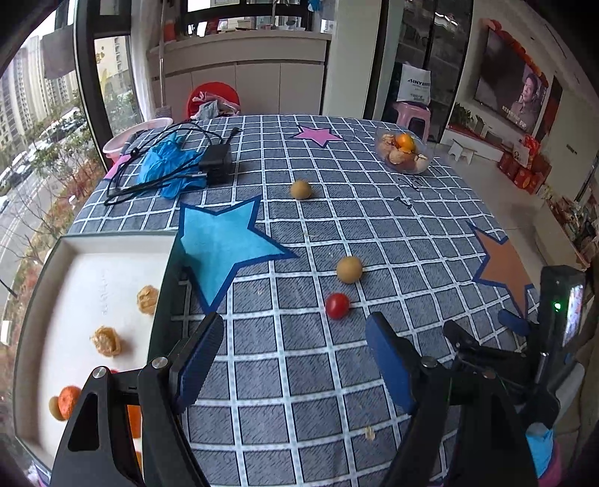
- How wide is the red cherry tomato at (337, 306) where the fingers would close on it?
- About 2.2 centimetres
- Range to the tan round fruit at (349, 269)?
- About 21.4 centimetres
- How much distance separates the camera from the red cherry tomato at (337, 306)?
- About 19.3 centimetres
